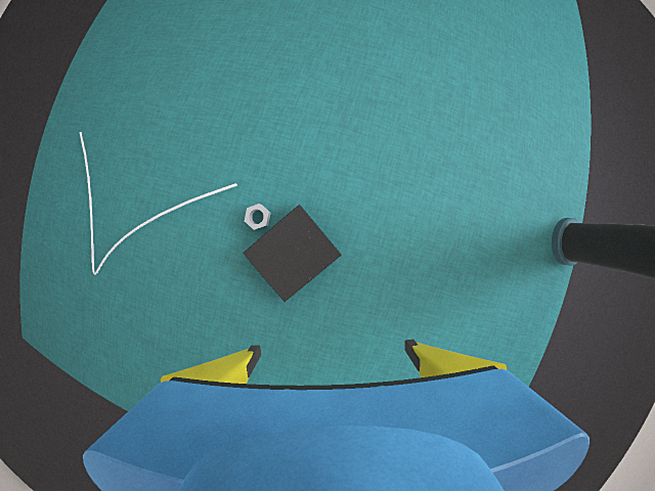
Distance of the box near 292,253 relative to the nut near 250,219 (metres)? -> 0.077 metres
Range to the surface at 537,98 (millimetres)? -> 405 millimetres
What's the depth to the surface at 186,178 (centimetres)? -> 40.1 centimetres
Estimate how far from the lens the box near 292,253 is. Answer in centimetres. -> 38.5 centimetres
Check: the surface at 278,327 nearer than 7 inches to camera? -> No
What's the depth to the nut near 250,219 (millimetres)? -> 395 millimetres
